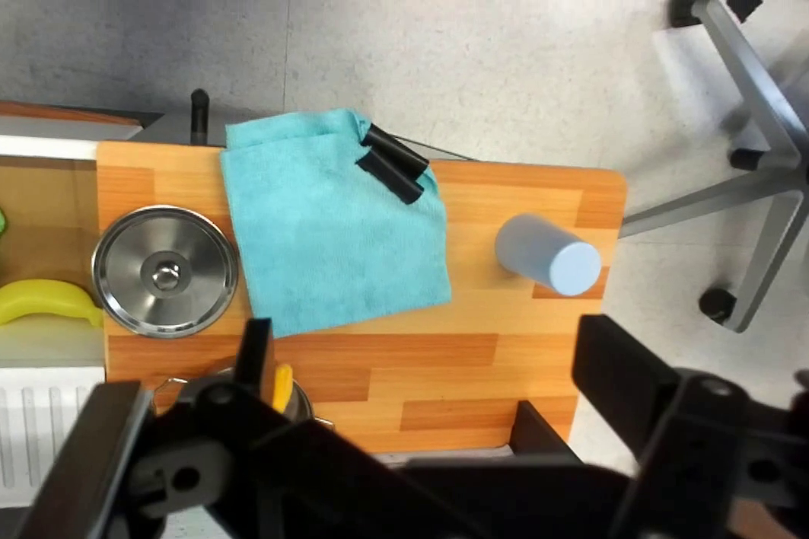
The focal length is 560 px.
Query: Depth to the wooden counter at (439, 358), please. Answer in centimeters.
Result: About 48.3 centimeters from the camera.
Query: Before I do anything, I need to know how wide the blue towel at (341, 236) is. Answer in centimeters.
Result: Close to 15.6 centimeters.
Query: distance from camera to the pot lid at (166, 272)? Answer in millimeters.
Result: 405 millimeters, roughly.
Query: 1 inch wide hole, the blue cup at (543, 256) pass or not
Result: no
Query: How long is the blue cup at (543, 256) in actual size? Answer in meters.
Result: Around 0.081 meters, longest side.
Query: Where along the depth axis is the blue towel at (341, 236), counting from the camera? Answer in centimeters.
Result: Estimated at 42.4 centimeters.
